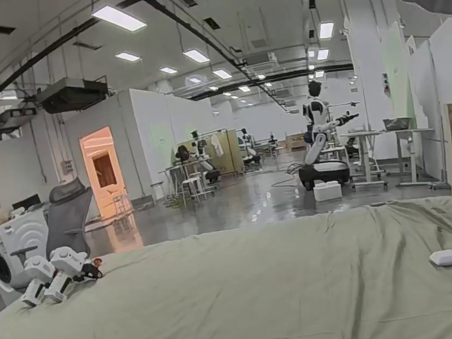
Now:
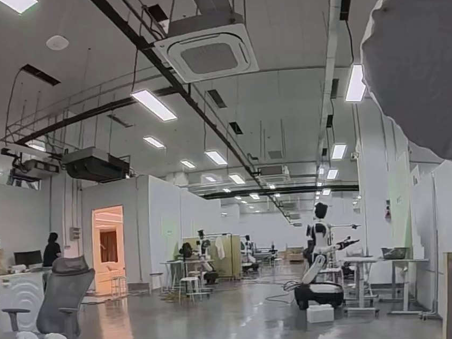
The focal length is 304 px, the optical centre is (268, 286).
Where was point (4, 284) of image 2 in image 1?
[7, 231]
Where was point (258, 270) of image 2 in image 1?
[261, 161]
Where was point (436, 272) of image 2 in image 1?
[442, 141]
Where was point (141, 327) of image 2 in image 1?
[151, 236]
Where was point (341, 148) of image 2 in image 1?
[329, 26]
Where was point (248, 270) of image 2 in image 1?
[250, 163]
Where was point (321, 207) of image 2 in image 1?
[314, 85]
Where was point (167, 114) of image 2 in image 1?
[136, 23]
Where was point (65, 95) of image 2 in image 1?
[24, 37]
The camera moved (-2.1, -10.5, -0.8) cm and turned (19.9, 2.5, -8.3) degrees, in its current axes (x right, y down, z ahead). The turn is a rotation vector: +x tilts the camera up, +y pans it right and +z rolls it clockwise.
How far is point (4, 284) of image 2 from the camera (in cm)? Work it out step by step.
Match in image 1: (7, 231)
Lens distortion: too large to triangulate
Depth by eye ≈ 203.0 cm
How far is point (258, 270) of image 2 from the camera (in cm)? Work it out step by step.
Match in image 1: (261, 161)
Lens distortion: too large to triangulate
Depth by eye ≈ 760.7 cm
